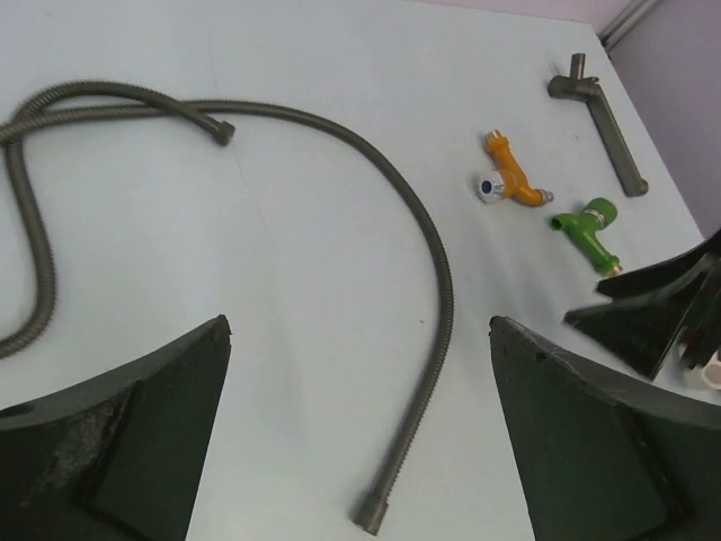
Can the camera see the green faucet right now? Yes or no? Yes
Distance of pixel (409, 42) relative to the orange faucet located at (513, 184)? Don't guess: give n/a if it isn't shown. 9.7 inches
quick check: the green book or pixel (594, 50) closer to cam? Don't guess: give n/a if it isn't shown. n/a
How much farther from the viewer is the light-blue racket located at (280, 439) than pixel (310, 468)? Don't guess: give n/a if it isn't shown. n/a
